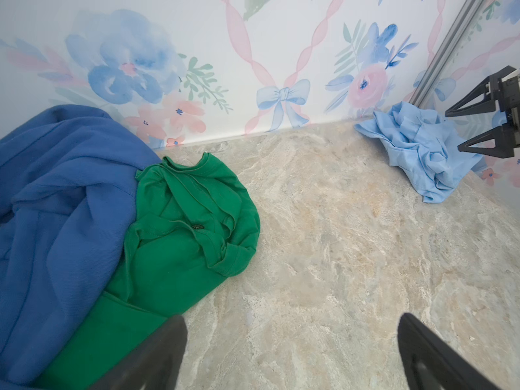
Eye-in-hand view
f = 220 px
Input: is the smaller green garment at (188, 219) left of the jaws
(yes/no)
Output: Yes
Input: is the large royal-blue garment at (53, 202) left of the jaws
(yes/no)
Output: Yes
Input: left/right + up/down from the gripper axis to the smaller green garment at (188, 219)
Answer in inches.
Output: 6.1 inches left; 3.4 inches down
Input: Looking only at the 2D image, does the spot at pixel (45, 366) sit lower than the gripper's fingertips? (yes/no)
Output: Yes
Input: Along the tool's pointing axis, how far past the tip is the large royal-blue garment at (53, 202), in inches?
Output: 8.0 inches
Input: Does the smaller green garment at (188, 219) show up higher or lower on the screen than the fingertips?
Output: Higher
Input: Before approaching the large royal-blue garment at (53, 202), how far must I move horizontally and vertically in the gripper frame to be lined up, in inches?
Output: 12.6 inches left; 1.9 inches down
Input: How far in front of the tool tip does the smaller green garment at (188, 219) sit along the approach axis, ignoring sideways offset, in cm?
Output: 22.2 centimetres
